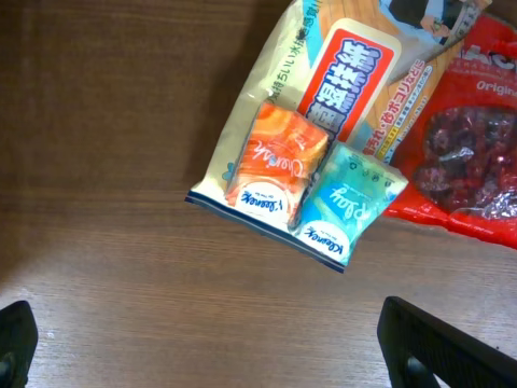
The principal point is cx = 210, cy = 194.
<question>Tell me where the orange sachet is, measured from the fingertips: x, y, z in millimetres, camera axes x right, y down, z forward.</question>
<answer>52, -64, 145</answer>
<question>Where does the packet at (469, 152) lie, in millimetres, relative to the point between the gripper's closed fingertips? Use camera axes x right, y down, z forward.</question>
<answer>183, -63, 148</answer>
